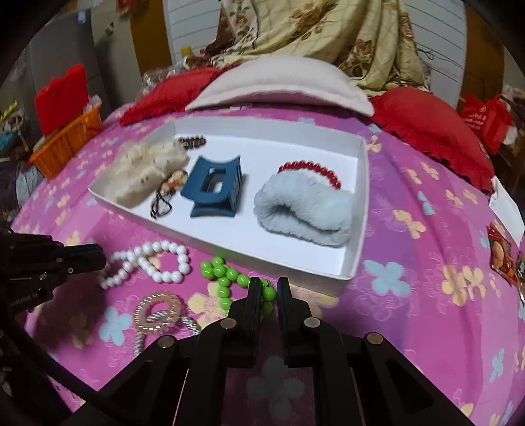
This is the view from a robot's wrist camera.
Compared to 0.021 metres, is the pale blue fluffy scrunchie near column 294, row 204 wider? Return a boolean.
True

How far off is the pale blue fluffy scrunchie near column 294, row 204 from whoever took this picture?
0.146 metres

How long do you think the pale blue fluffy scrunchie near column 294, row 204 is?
0.075 metres

